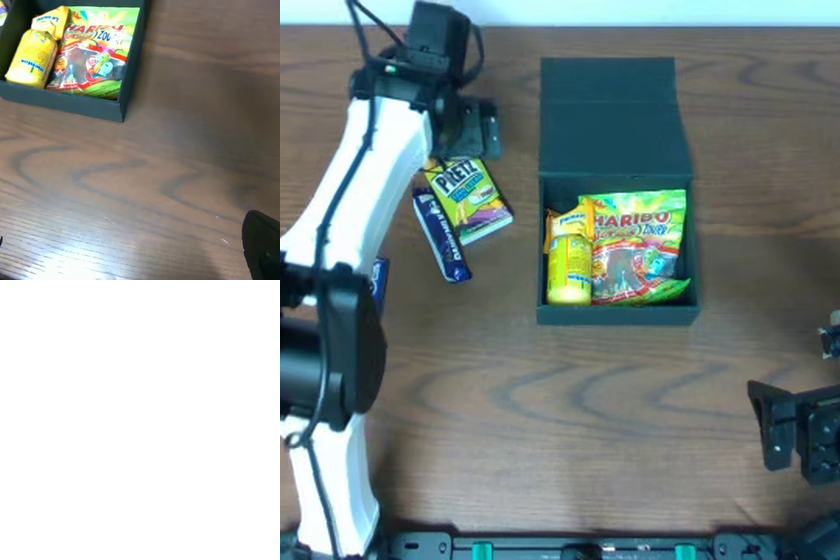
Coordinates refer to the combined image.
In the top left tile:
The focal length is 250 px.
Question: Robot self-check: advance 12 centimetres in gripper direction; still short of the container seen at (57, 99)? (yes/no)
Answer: Yes

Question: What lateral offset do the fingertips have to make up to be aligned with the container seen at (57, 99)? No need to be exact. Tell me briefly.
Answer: 9 centimetres to the left, approximately.

